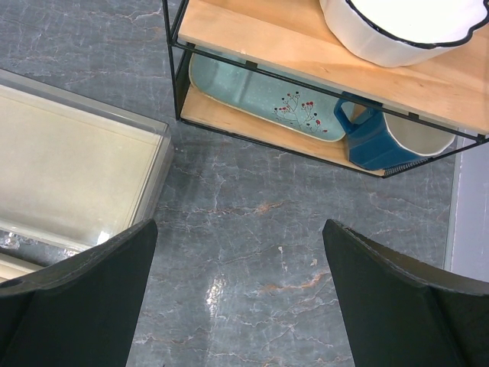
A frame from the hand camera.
- Would the blue mug at column 384, row 141 appear on the right or left if this photo were shown mirrored?
[1] left
[2] right
- [1]
- If the gripper sweeps from the far left of the camera view to the far right, does it pass the blue mug at column 384, row 141 after or before passing its current position?
[1] before
[2] after
- [2]
